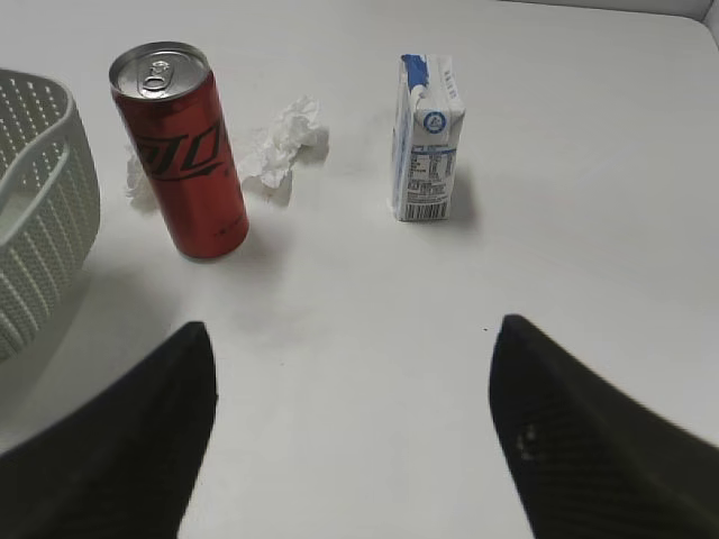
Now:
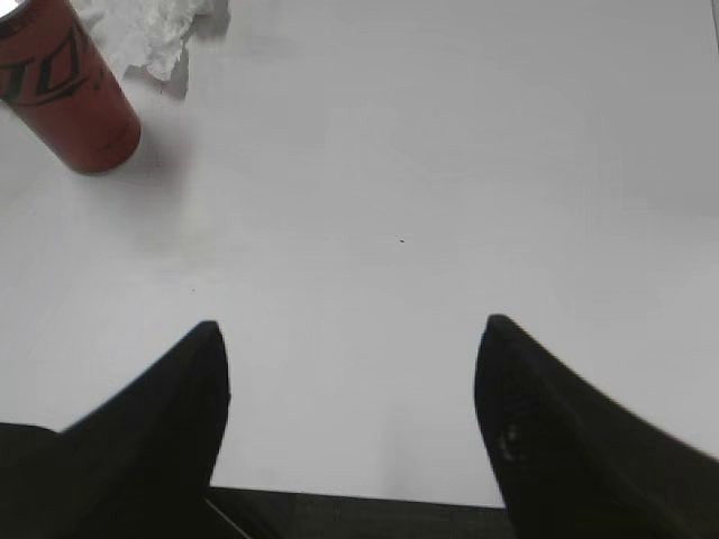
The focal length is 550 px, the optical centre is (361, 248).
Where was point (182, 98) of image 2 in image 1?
[285, 206]
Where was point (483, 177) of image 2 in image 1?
[563, 277]
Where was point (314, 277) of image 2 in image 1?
[399, 359]
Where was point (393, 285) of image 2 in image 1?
[479, 371]
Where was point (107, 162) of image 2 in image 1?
[218, 249]
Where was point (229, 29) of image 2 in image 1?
[328, 158]
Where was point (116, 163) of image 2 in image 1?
[225, 251]
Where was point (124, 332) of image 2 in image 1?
hidden
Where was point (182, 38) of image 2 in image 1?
[290, 161]
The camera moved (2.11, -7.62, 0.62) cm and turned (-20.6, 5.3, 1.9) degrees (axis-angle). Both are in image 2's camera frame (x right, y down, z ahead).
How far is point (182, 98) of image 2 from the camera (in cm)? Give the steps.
In image 1: (285, 206)
Lens distortion: small
Corrected for the turn = (285, 206) rotated by (20.6, -5.3, -1.9) degrees = (216, -7)
Disparity in y = -7 - 98 = -105 px
Pixels from centre = -7 - 248 = -255 px
Depth = (focal length · move down - pixels from centre · move ahead) / disparity = (550 · (-7.62) - (-255) · 0.62) / (-105) = (-4191 - (-158.1)) / (-105) = -4032.9 / (-105) = 38.4 cm
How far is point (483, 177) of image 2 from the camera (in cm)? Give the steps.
In image 1: (563, 277)
Lens distortion: small
Corrected for the turn = (563, 277) rotated by (20.6, -5.3, -1.9) degrees = (512, 70)
Disparity in y = 70 - 177 = -107 px
Pixels from centre = 70 - 248 = -178 px
Depth = (focal length · move down - pixels from centre · move ahead) / disparity = (550 · (-7.62) - (-178) · 0.62) / (-107) = (-4191 - (-110.36)) / (-107) = -4080.64 / (-107) = 38.1 cm
